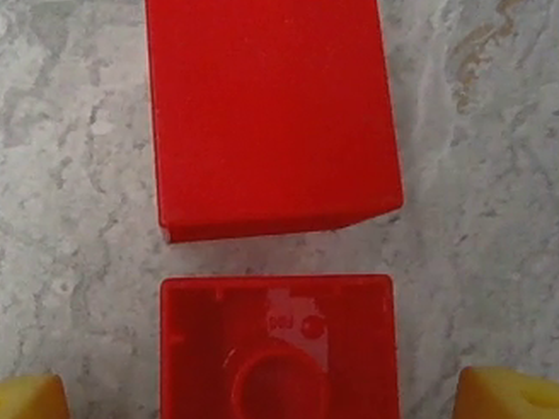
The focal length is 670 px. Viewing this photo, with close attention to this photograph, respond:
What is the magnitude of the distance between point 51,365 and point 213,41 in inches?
2.32

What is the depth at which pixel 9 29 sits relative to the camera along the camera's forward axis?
4.43 inches

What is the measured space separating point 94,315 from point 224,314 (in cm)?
3.0

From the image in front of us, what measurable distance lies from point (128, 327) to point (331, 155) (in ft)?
0.156

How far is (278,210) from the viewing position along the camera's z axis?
84mm

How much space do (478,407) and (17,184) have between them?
7.8 cm

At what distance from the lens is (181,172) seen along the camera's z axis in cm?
8.3

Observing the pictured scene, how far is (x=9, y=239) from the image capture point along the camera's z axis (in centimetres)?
10.9

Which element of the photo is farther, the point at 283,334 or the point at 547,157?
the point at 547,157

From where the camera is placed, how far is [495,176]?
123 mm

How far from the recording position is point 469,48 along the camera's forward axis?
0.125m

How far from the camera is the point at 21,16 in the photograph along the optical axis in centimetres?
11.3

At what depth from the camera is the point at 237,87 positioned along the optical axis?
0.280 feet

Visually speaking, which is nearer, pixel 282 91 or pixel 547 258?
pixel 282 91

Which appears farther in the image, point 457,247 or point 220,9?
point 457,247

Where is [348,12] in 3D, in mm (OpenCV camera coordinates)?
(9, -27, 89)

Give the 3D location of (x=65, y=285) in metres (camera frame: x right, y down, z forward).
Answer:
(-0.035, 0.012, 0.109)

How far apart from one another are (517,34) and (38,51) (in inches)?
3.52

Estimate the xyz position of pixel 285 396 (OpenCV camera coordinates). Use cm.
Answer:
(0.1, 2.5, 9.2)

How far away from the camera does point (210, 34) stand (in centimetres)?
8.6

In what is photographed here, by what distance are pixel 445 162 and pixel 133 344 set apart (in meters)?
0.063
